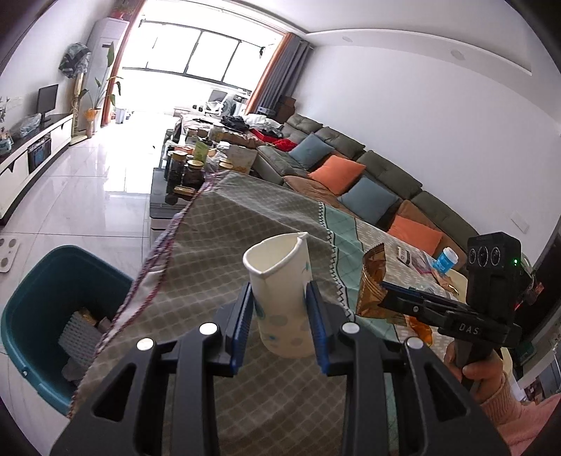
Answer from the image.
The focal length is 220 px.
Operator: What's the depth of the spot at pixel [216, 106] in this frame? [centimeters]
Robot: Approximately 332.1 centimeters.
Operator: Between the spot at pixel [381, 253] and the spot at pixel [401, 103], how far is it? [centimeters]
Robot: Approximately 241.2 centimeters.
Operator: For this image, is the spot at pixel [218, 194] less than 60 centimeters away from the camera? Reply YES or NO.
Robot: YES.
